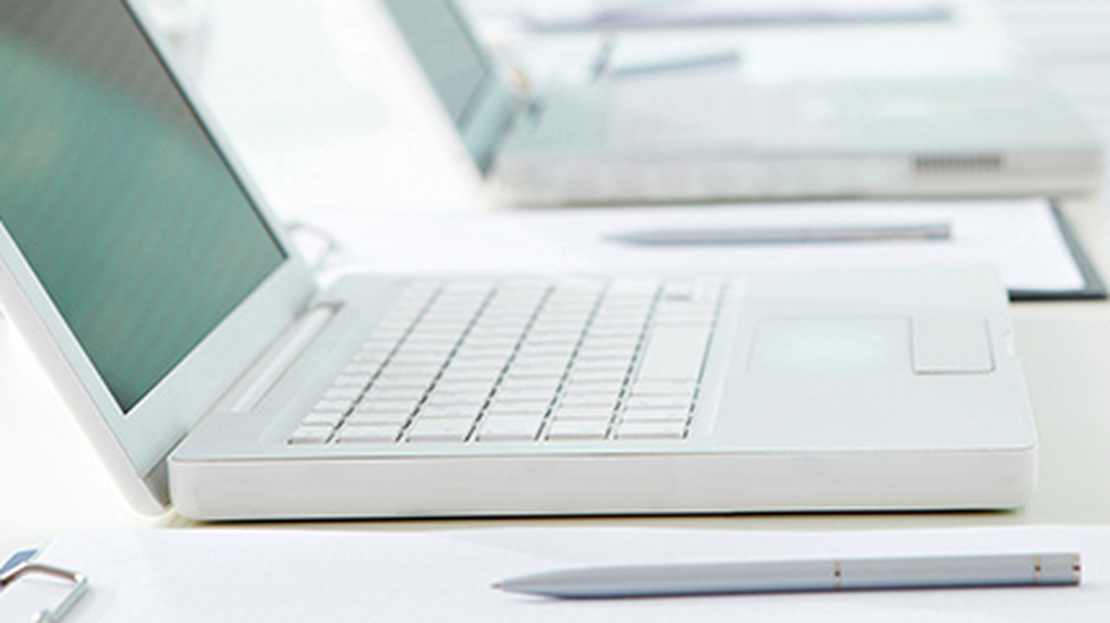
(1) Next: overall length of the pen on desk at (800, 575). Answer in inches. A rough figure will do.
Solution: 5
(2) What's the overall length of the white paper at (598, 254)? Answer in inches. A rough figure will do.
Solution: 11
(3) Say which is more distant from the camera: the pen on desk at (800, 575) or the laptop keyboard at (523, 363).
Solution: laptop keyboard
